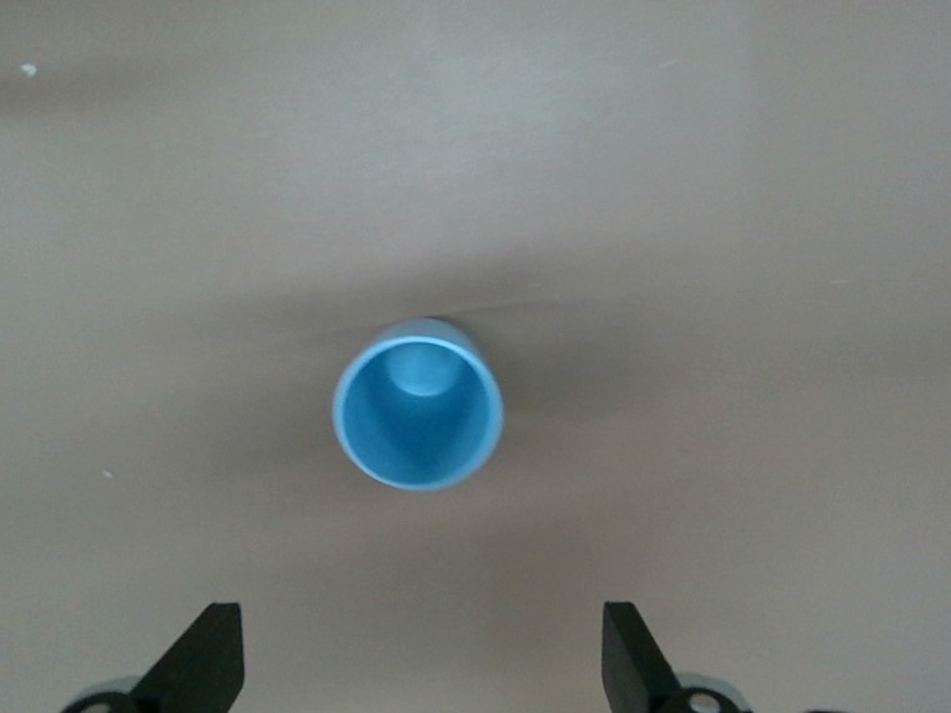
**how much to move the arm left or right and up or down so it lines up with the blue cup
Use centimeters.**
1.9cm left and 2.9cm up

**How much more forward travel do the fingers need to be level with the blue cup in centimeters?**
23.0cm

